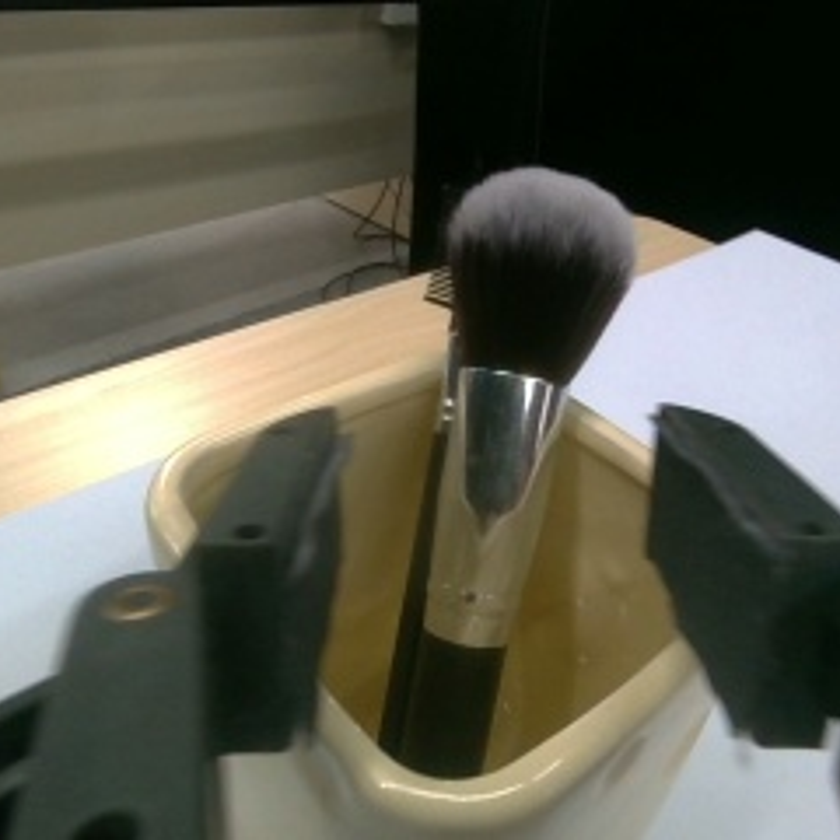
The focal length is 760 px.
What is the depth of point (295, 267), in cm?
181.9
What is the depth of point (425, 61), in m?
1.199
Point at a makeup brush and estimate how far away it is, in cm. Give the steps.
Position in the image: (540, 225)
Edge pixels: (494, 703), (548, 174)
Span in the image = sqrt((548 - 494)**2 + (703 - 174)**2) = 532 px
Actual span ~ 9.7 cm
Distance = focal length * actual span / span in the image = 760 * 9.7 / 532 = 13.9 cm
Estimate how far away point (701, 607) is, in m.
0.083
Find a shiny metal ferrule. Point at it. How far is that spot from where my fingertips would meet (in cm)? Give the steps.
Where the fingertips would meet: at (489, 470), depth ~ 11.4 cm
Shiny metal ferrule: at (509, 407), depth ~ 13.5 cm
Forward = object depth - fingertip depth = 13.5 - 11.4 = 2.1 cm
Right of the fingertips ~ 0.5 cm
Down from the fingertips ~ -1.0 cm
Total distance = sqrt(forward**2 + right**2 + down**2) = sqrt(2.1**2 + 0.5**2 + (-1.0)**2) = 2.4 cm
